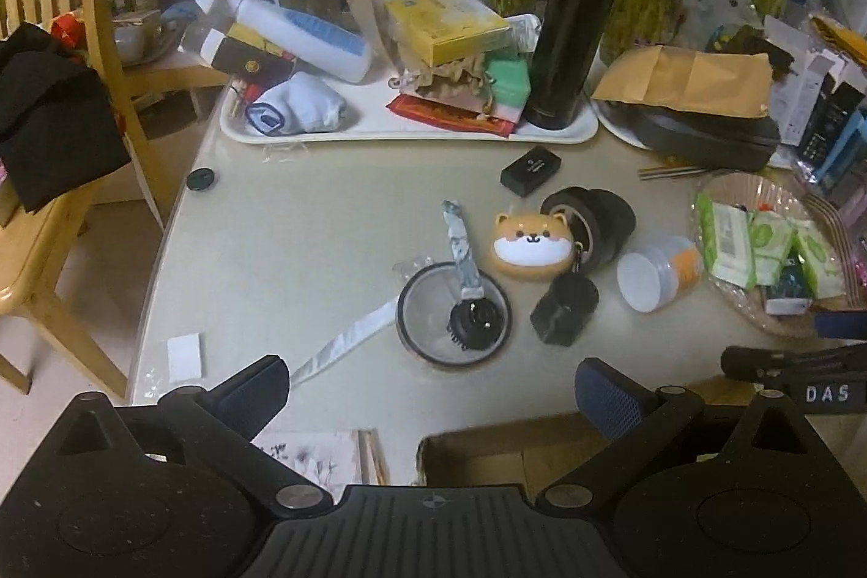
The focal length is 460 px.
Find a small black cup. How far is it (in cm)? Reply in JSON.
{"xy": [564, 310], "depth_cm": 31.0}
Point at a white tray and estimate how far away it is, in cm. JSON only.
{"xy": [560, 135], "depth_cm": 48.3}
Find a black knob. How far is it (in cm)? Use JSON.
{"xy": [453, 318], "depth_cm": 33.2}
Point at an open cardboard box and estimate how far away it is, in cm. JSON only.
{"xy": [498, 447], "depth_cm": 26.6}
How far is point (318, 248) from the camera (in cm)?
37.5
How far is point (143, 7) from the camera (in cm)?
72.7
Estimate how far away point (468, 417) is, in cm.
30.4
